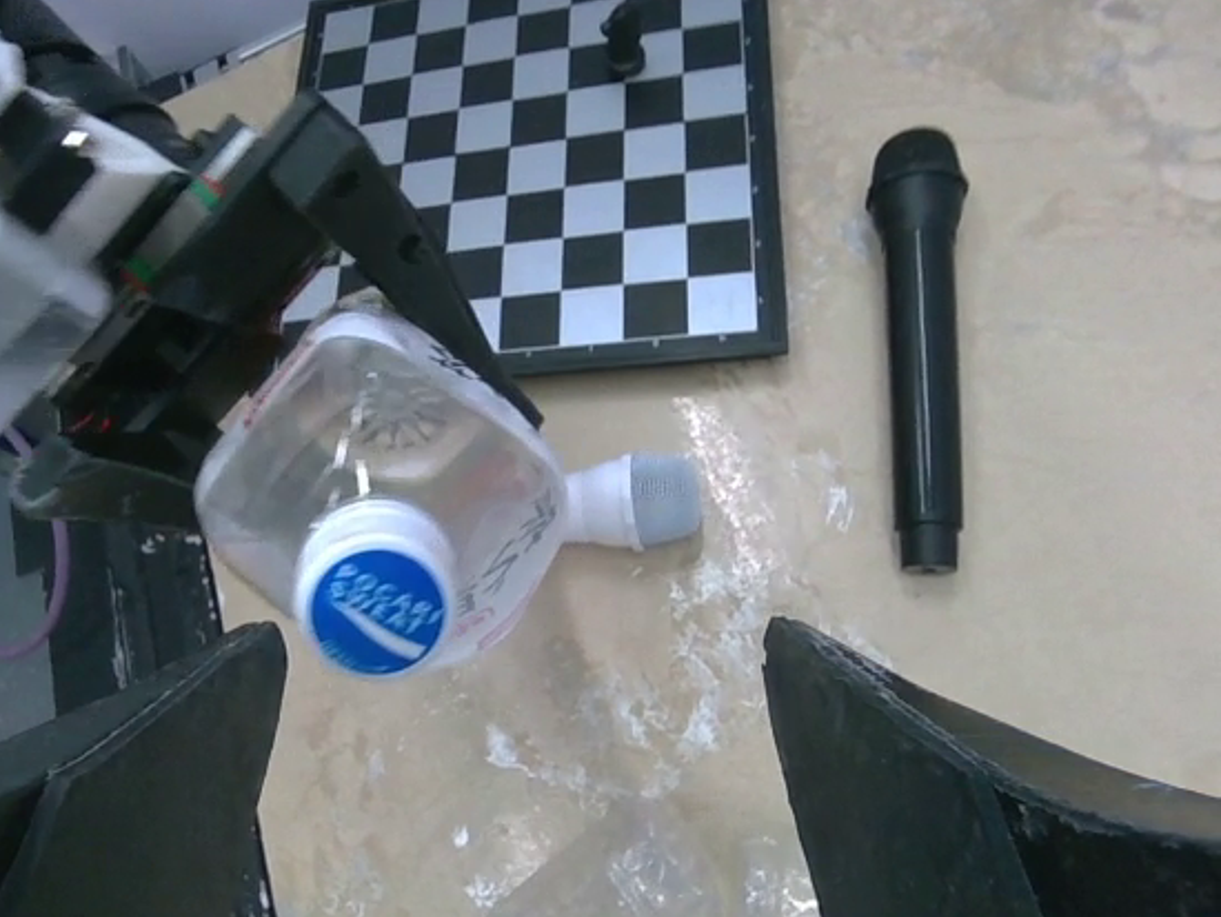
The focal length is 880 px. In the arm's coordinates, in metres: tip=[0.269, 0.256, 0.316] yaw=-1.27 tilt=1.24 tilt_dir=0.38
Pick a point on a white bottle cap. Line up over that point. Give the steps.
White bottle cap: pixel (374, 589)
Spot straight below the gripper: (671, 782)
Offset right in the picture ≈ -0.024 m
Offset up in the picture ≈ 0.010 m
Picture right, in the arm's axes = (cos(yaw), sin(yaw)) = (cos(-1.27), sin(-1.27)) = (0.296, -0.955)
Picture up, in the arm's axes = (-sin(yaw), cos(yaw)) = (0.955, 0.296)
Move = offset right × picture right + offset up × picture up = -0.024 × (0.296, -0.955) + 0.010 × (0.955, 0.296) = (0.002, 0.026) m
Goal = tip + move = (0.269, 0.256) + (0.002, 0.026) = (0.271, 0.282) m
Distance to move = √(0.002² + 0.026²) = 0.026 m
Lined up already (within 0.02 m)? 0.026 ≥ 0.02, so no
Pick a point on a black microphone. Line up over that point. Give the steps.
Black microphone: pixel (917, 178)
Spot straight below the gripper: (671, 782)
Offset right in the picture ≈ 0.146 m
Offset up in the picture ≈ 0.285 m
Picture right, in the arm's axes = (cos(yaw), sin(yaw)) = (cos(-1.27), sin(-1.27)) = (0.296, -0.955)
Picture up, in the arm's axes = (-sin(yaw), cos(yaw)) = (0.955, 0.296)
Move = offset right × picture right + offset up × picture up = 0.146 × (0.296, -0.955) + 0.285 × (0.955, 0.296) = (0.315, -0.055) m
Goal = tip + move = (0.269, 0.256) + (0.315, -0.055) = (0.584, 0.201) m
Distance to move = √(0.315² + (-0.055)²) = 0.320 m
Lined up already (within 0.02 m)? 0.320 ≥ 0.02, so no
